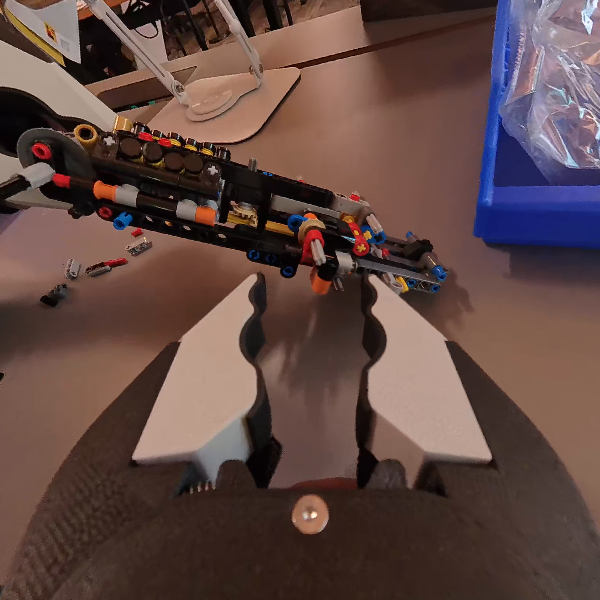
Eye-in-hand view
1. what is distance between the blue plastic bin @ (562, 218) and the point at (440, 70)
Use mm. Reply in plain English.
About 277 mm, straight-line.
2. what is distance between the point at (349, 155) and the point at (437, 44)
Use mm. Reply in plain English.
About 205 mm, straight-line.
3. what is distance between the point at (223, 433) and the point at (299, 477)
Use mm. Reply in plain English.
About 117 mm, straight-line.
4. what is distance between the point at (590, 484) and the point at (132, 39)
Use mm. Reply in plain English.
About 600 mm, straight-line.
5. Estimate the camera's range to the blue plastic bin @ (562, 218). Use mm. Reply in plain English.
The blue plastic bin @ (562, 218) sits about 143 mm away.
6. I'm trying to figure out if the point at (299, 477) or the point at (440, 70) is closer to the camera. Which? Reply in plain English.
the point at (299, 477)
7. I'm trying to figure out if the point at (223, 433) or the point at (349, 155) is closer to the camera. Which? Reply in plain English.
Looks like the point at (223, 433).
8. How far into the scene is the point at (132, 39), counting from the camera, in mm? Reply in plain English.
It's roughly 402 mm from the lens.
